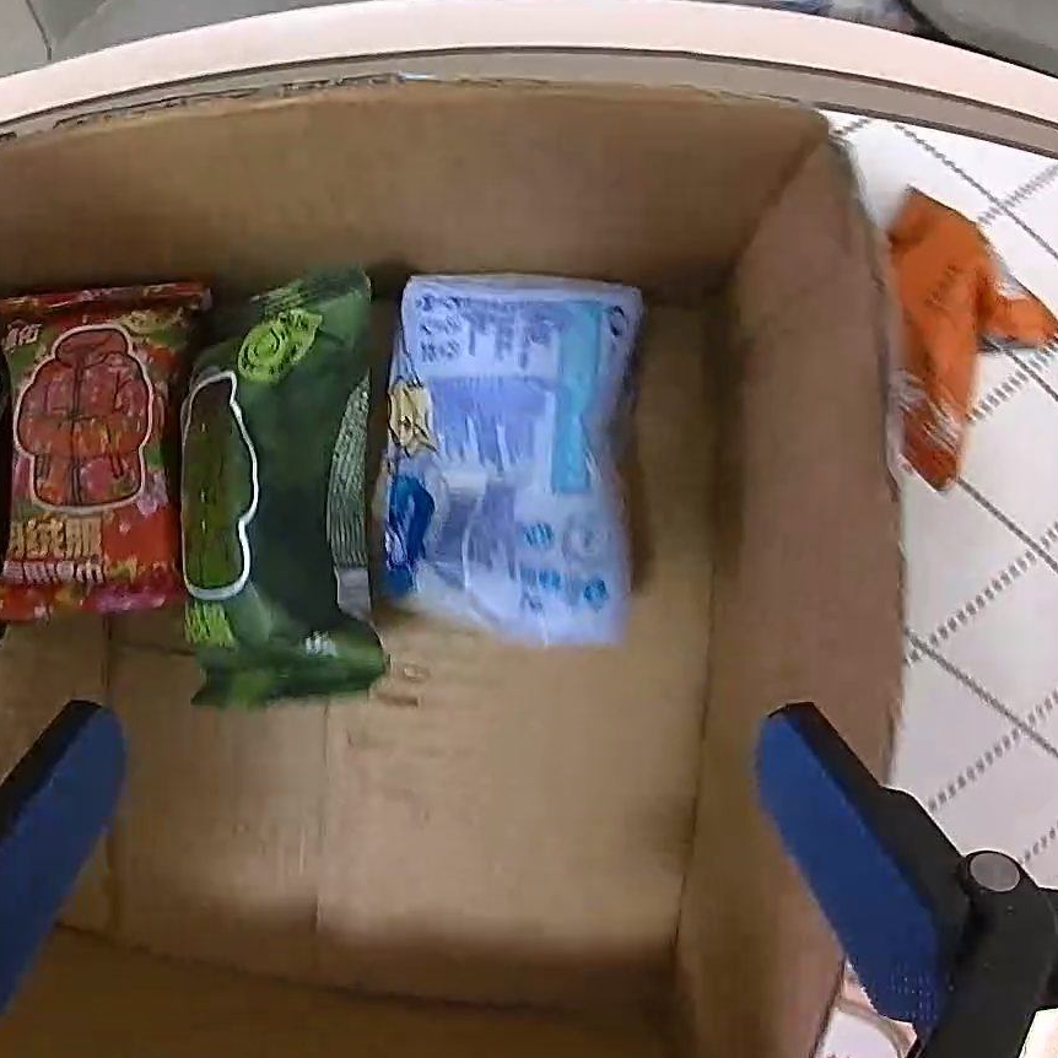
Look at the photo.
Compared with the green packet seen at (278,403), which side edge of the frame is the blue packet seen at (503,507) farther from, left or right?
Left.
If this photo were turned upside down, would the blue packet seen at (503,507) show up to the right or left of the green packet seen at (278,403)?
Left.
